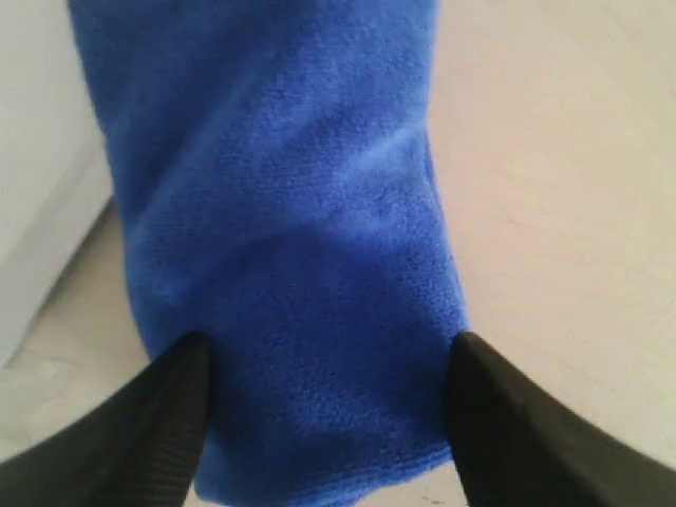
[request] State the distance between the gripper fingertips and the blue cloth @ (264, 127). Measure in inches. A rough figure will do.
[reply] The blue cloth @ (264, 127) is 2 in away.
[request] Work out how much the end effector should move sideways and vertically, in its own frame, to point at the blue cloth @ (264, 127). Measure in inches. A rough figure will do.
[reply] You'd move 1 in left and 2 in up.
